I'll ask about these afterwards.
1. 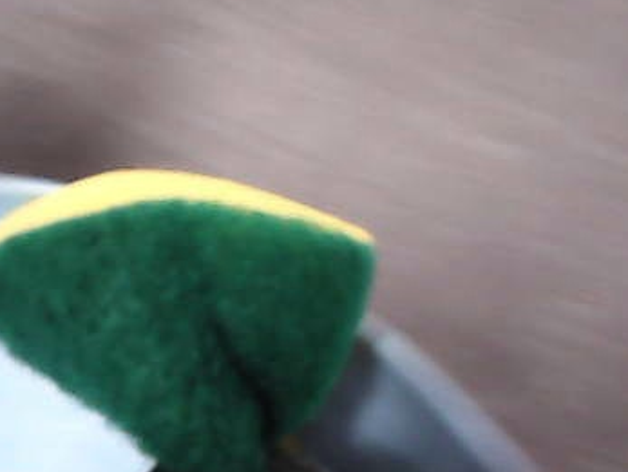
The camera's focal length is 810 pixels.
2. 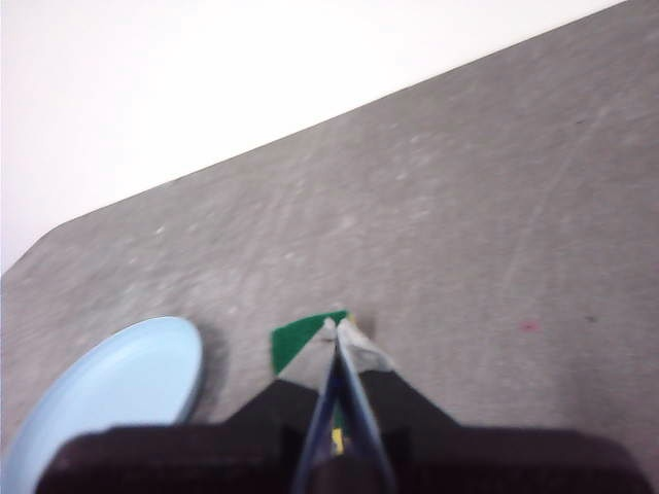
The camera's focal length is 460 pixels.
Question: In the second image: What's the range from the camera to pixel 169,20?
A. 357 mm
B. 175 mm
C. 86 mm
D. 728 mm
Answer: D.

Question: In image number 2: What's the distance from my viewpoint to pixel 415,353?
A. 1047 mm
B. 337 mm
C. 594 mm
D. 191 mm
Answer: B.

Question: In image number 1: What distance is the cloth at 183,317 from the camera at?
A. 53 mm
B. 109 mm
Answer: B.

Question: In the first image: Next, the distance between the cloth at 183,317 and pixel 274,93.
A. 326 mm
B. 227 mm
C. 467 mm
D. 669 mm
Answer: B.

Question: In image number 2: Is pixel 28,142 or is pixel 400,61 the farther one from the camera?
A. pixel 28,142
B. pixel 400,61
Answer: A.

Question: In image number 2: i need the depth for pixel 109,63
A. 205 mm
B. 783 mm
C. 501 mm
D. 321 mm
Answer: B.

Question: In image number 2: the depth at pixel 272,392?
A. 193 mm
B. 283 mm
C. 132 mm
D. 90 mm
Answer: D.

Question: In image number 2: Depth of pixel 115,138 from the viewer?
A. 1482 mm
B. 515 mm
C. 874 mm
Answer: C.

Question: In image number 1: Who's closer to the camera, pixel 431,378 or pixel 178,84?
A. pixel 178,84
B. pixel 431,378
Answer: B.

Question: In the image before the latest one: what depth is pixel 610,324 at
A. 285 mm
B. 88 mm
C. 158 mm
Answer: A.

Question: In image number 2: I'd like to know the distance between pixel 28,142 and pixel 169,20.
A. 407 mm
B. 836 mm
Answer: A.

